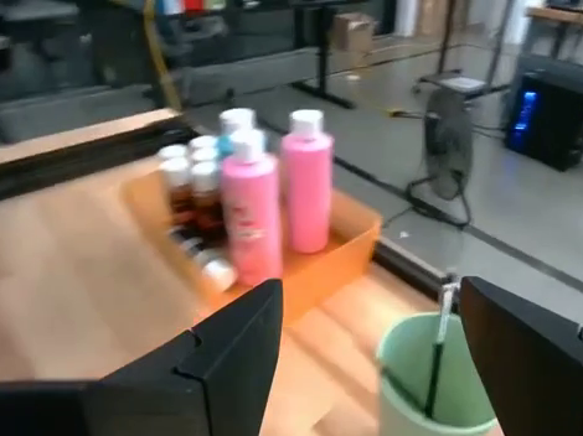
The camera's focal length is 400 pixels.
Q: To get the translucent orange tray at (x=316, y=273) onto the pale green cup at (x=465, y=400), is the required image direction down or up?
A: Down
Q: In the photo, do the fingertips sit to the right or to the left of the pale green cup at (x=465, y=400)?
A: Left
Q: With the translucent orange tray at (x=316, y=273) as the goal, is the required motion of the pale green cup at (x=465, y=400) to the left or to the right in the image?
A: Left
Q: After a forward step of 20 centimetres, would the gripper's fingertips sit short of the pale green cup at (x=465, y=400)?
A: No
